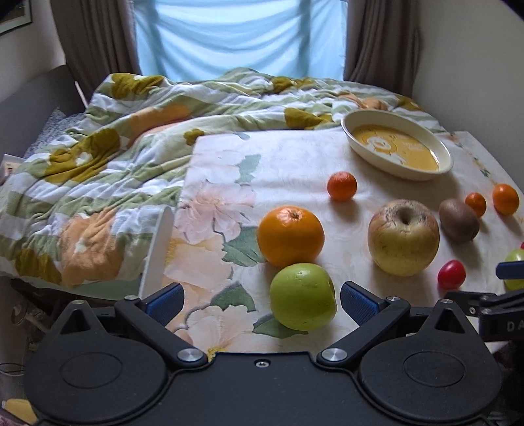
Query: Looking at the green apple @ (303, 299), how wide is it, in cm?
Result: 4.6
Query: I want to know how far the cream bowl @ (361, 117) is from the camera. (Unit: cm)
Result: 38.4
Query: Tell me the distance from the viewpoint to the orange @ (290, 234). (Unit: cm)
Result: 19.5
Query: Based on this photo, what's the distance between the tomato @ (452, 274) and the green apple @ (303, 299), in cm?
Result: 15.9
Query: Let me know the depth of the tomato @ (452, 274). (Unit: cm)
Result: 18.3
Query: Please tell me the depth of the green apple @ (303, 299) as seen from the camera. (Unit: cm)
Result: 16.0
